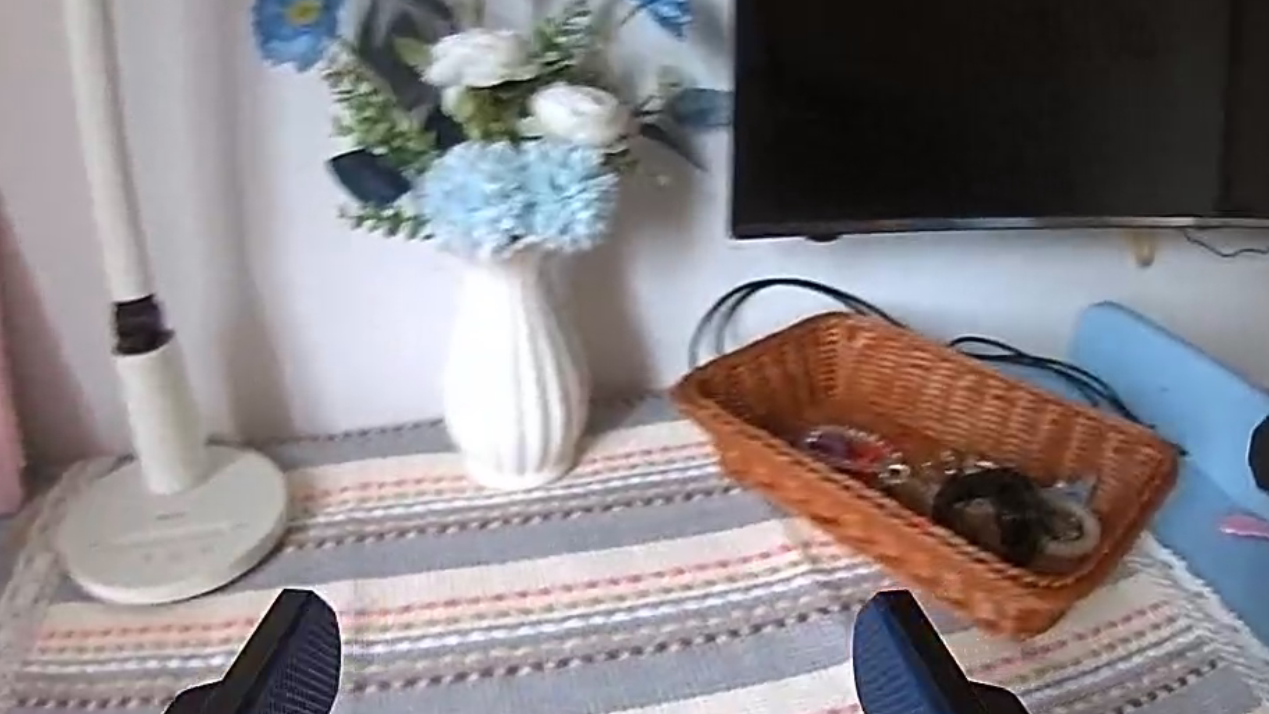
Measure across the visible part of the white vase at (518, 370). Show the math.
Actual size ≈ 8.5 cm
Edges: (445, 370), (583, 370)
Apparent size = 583 - 445 = 138 px
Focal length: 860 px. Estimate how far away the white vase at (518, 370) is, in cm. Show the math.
Depth = focal length × actual size / apparent size = 860 × 8.5 / 138 = 53.0 cm
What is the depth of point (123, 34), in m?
0.47
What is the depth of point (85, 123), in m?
0.41
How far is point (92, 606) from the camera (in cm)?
43.5
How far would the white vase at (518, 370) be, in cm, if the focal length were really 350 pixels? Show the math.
Depth = focal length × actual size / apparent size = 350 × 8.5 / 138 = 21.6 cm
